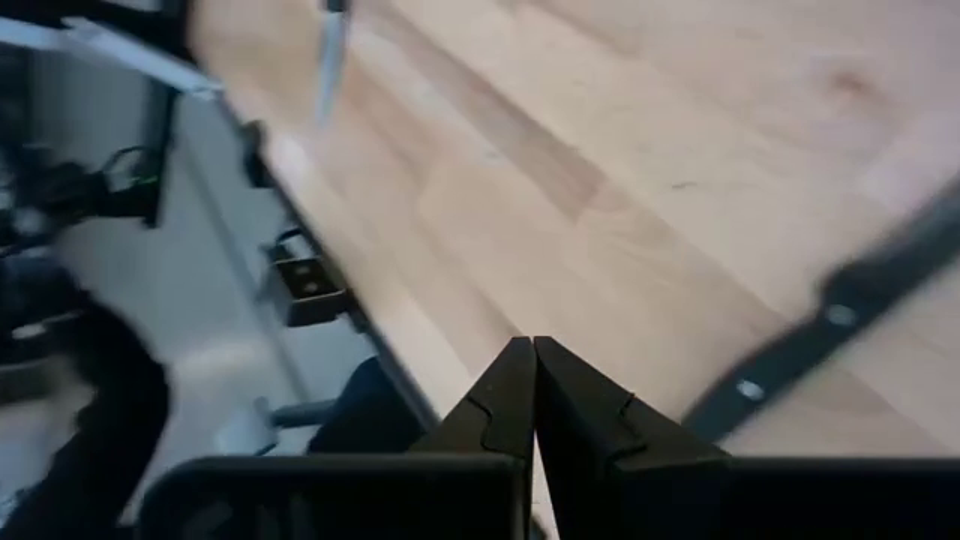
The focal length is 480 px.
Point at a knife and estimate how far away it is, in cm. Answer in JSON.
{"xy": [861, 291], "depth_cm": 16.3}
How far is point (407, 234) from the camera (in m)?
0.341
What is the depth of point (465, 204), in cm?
29.6
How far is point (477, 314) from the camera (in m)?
0.298
